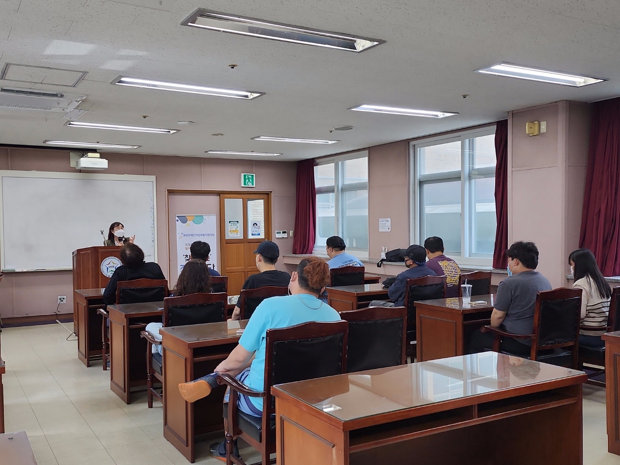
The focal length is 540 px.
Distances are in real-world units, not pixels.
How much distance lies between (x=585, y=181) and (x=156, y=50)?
4.49m

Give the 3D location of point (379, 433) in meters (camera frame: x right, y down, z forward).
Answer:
(0.21, 0.62, 1.66)

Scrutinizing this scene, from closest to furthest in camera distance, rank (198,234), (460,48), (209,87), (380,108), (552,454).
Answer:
1. (552,454)
2. (460,48)
3. (209,87)
4. (380,108)
5. (198,234)

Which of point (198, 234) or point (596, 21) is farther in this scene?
point (198, 234)

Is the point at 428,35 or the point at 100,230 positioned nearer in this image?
the point at 428,35

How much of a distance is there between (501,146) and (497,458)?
485cm

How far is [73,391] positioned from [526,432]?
390 cm

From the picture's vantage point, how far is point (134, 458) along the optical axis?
3254 mm

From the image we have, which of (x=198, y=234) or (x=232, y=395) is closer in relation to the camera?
(x=232, y=395)

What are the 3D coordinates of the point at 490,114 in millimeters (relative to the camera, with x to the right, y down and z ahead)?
(2069, -1354, 6188)

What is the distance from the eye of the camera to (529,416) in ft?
7.13

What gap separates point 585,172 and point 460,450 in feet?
14.3

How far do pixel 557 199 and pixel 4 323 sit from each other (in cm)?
768

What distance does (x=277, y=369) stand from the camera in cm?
241

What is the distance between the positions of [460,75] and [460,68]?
0.21 metres

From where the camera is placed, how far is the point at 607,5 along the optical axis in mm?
3051

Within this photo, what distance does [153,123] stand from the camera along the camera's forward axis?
6.35 m

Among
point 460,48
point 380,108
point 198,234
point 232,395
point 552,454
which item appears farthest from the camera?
point 198,234

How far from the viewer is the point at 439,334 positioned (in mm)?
4488

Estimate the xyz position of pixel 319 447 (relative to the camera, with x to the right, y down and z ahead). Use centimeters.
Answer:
(3, 66, 166)

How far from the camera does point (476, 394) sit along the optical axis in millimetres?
1758

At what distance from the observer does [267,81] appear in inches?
181

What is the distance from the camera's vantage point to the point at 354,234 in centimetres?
938
